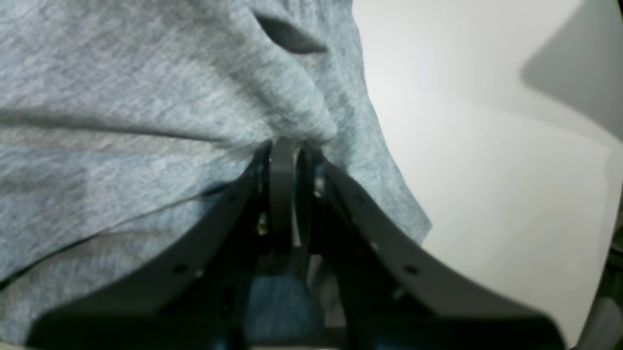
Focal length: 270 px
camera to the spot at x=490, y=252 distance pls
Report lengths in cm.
17.0 centimeters.
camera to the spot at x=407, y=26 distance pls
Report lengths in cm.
12.4 centimeters.
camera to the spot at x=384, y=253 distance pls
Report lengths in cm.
6.2 centimeters.
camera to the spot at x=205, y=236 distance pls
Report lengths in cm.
6.9 centimeters.
